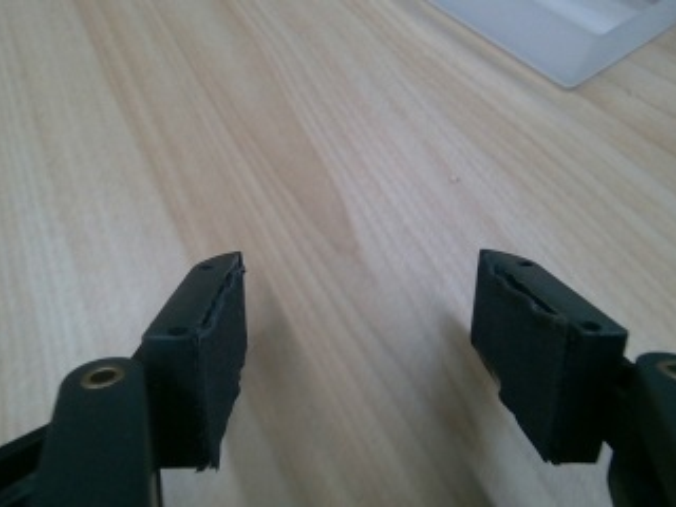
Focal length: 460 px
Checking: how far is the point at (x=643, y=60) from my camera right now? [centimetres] 16.5 centimetres
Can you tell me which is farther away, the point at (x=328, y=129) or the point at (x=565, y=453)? the point at (x=328, y=129)
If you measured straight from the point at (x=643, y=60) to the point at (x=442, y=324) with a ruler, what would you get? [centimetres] 13.1 centimetres
